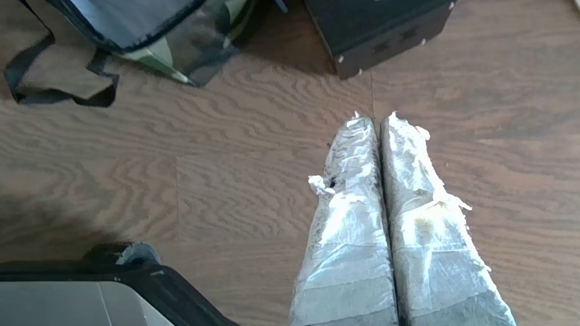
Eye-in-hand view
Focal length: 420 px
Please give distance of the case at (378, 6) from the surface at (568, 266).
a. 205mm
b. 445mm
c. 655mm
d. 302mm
b. 445mm

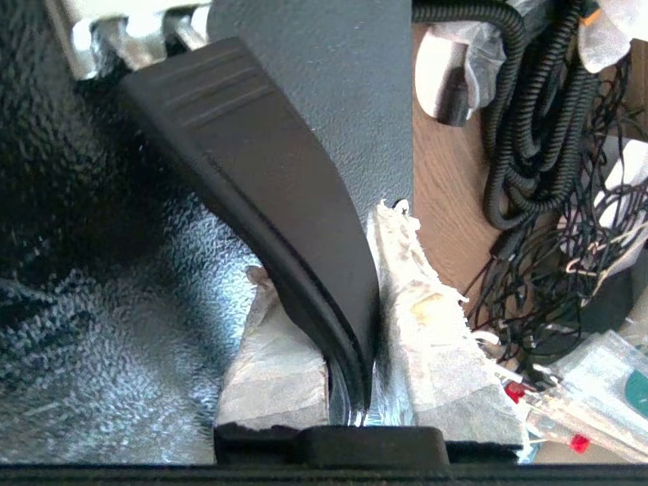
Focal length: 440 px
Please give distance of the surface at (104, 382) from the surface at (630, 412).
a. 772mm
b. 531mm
a. 772mm

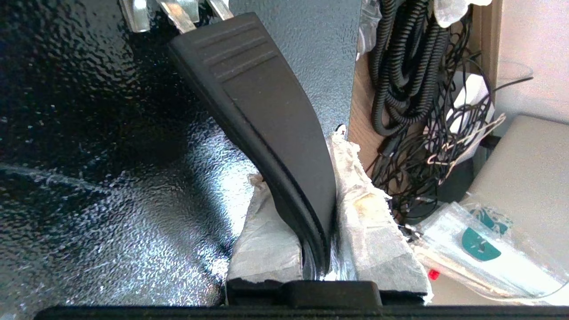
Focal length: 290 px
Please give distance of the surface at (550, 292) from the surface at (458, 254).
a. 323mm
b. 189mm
b. 189mm

